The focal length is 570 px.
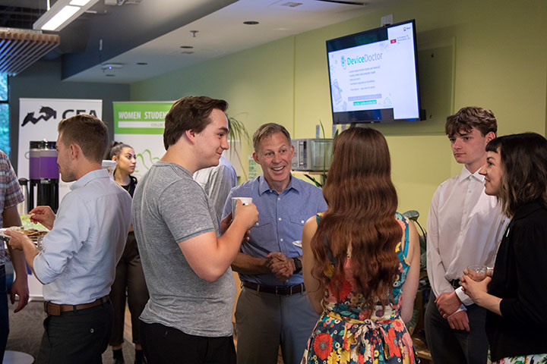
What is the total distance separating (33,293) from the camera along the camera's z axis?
6.34 metres

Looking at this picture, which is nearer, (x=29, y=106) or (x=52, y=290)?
(x=52, y=290)

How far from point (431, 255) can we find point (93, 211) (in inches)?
61.9

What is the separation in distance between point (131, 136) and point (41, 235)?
4.58 meters

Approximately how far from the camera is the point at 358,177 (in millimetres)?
1757

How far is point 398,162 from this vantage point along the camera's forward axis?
15.0 ft

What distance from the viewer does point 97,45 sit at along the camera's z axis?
830cm

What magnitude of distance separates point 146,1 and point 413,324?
4.72 m

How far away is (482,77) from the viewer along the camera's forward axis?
3.78 m

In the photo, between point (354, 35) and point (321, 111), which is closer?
point (354, 35)

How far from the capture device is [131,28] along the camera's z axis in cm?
696

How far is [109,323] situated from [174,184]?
3.09 feet

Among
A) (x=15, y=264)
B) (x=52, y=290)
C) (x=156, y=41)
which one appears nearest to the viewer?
(x=52, y=290)

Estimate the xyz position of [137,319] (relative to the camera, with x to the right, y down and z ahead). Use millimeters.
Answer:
(-1028, 1040, 4297)

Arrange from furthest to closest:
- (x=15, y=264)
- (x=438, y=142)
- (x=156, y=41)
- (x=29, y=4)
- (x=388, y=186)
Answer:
(x=29, y=4)
(x=156, y=41)
(x=438, y=142)
(x=15, y=264)
(x=388, y=186)

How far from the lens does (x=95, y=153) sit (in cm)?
234

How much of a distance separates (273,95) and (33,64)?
630 cm

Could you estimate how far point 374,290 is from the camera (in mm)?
1767

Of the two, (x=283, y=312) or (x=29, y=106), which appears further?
(x=29, y=106)

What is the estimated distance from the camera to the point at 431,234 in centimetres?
278

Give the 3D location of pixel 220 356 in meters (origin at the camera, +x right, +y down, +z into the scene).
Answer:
(-0.17, 0.58, 1.88)

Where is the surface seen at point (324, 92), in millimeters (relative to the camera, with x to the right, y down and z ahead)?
(485, -852, 5391)

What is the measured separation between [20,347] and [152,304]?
3.48m
